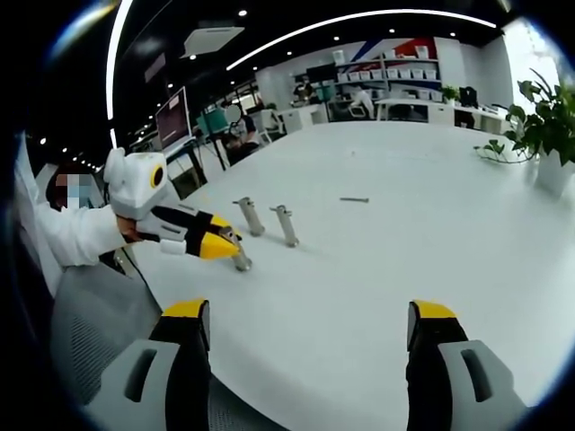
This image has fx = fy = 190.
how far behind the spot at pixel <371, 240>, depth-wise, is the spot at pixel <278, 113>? 3.1 meters
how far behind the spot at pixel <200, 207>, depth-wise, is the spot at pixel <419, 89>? 2.7 meters
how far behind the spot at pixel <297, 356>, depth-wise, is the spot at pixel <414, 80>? 3.0 meters
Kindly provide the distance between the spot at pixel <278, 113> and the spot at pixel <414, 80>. 3.6 meters
